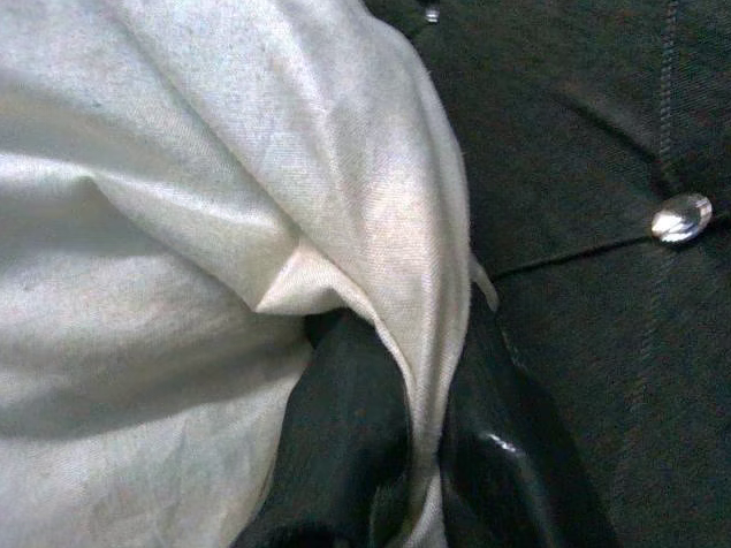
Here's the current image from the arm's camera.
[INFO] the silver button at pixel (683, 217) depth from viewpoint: 19.0 centimeters
